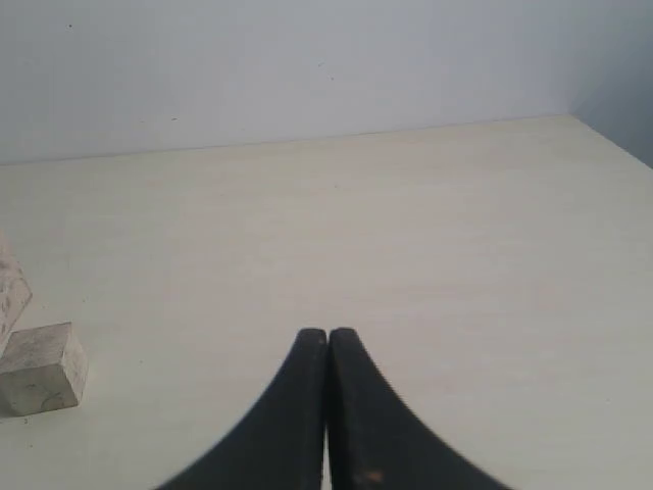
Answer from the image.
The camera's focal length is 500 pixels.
**Question:** Which sits closer to the camera, the smallest cube seen at (40, 369) or pixel (392, 201), in this frame?
**Answer:** The smallest cube seen at (40, 369), I think.

**Question:** what depth is pixel (258, 149) at
(Unit: centimeters) A rough figure will do.
**Answer:** Maybe 65 cm.

**Question:** Which object, pixel (556, 446) or pixel (609, 210), has more distance to the camera?
**Answer:** Pixel (609, 210) is deeper.

